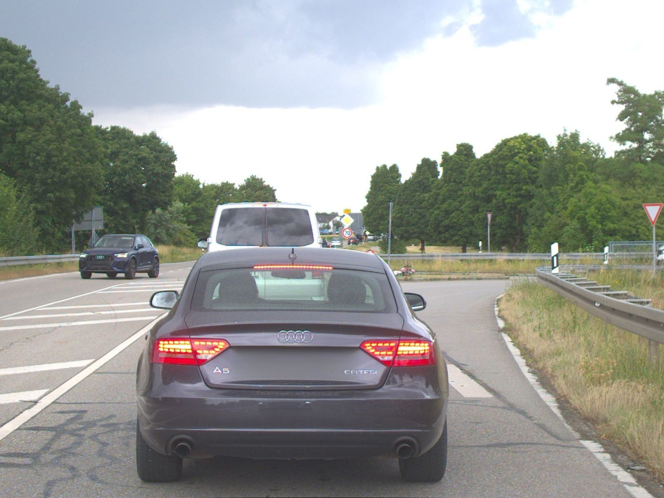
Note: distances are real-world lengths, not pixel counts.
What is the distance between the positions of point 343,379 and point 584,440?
3.48 metres

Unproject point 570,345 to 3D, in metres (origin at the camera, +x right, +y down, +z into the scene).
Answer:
(2.78, 1.11, 16.62)

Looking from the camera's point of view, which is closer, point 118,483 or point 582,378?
point 118,483

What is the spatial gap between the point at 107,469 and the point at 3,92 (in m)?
66.5

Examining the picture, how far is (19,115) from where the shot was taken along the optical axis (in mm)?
72238

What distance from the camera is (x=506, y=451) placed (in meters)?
9.98

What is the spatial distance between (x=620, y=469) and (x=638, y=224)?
213 ft

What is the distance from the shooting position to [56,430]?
1078cm

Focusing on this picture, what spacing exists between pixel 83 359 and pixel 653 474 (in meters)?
9.20

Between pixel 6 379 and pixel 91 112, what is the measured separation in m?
61.5

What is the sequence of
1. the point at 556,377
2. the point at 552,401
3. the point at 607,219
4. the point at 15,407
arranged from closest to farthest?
the point at 15,407 → the point at 552,401 → the point at 556,377 → the point at 607,219

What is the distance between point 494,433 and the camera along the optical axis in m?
10.9

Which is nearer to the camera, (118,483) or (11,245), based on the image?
(118,483)

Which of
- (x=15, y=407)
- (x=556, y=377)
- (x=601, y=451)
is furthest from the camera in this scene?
(x=556, y=377)

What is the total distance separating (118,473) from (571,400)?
5.24m

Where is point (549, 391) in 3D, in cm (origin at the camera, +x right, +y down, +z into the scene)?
(211, 137, 1380)

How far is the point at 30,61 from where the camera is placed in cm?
7368

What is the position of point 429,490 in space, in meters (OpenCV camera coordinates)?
(0.55, 1.36, 8.10)

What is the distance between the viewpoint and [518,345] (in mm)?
19127

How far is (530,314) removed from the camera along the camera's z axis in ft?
81.4

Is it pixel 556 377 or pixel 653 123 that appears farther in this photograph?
pixel 653 123

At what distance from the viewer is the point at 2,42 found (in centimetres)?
7456

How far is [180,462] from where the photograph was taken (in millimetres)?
7663
